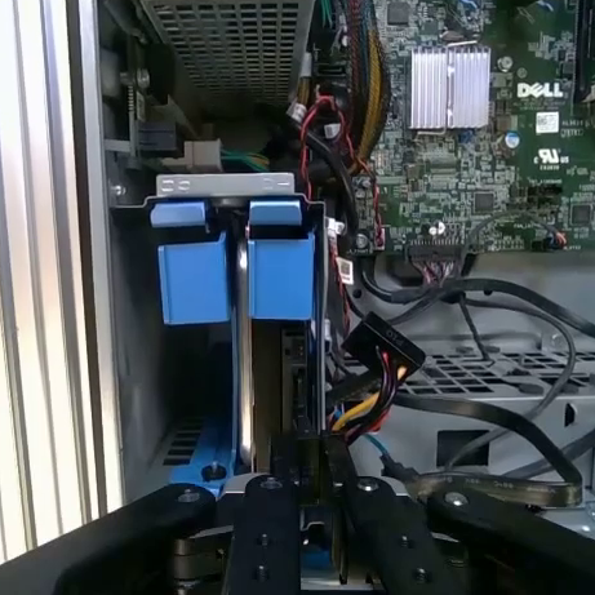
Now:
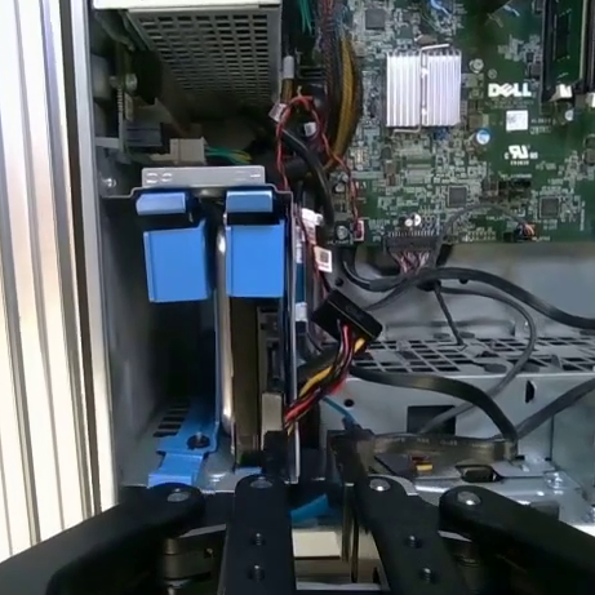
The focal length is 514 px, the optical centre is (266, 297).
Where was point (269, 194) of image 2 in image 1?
[297, 204]
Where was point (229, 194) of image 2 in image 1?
[253, 204]
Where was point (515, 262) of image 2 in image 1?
[544, 272]
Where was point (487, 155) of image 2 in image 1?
[515, 159]
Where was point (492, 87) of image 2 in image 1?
[521, 86]
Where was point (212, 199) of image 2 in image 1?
[230, 208]
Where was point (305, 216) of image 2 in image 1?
[326, 224]
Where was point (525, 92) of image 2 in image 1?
[557, 92]
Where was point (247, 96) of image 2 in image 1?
[263, 95]
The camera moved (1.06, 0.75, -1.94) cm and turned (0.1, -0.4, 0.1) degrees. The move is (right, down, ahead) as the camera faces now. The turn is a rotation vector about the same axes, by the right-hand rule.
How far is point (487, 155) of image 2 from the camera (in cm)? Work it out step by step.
In image 1: (515, 159)
Lens distortion: small
Without the rotation = (515, 159) rotated by (-0.1, 0.4, -0.1) degrees = (519, 159)
Disparity in x = 519 - 487 = 32 px
Pixels from centre = 519 - 266 = 253 px
Depth = (focal length * move right - pixels from centre * move ahead) / disparity = (514 * 1.06 - 253 * (-1.94)) / 32 = (544.84 - (-490.82)) / 32 = 1035.66 / 32 = 32.4 cm
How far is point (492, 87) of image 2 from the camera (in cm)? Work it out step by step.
In image 1: (521, 86)
Lens distortion: small
Without the rotation = (521, 86) rotated by (-0.1, 0.4, -0.1) degrees = (525, 86)
Disparity in x = 525 - 492 = 33 px
Pixels from centre = 525 - 266 = 259 px
Depth = (focal length * move right - pixels from centre * move ahead) / disparity = (514 * 1.06 - 259 * (-1.94)) / 33 = (544.84 - (-502.46)) / 33 = 1047.3 / 33 = 31.7 cm
